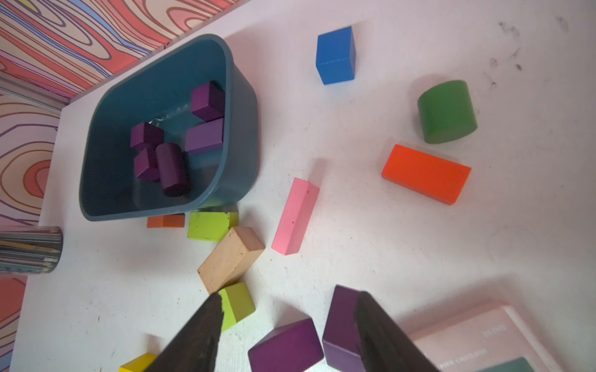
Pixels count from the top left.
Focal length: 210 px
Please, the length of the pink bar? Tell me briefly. I'd put the pink bar at 2.4 in.
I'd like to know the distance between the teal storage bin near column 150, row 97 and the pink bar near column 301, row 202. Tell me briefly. Close to 10.4 in.
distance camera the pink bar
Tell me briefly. It's roughly 6.9 in from the lens.
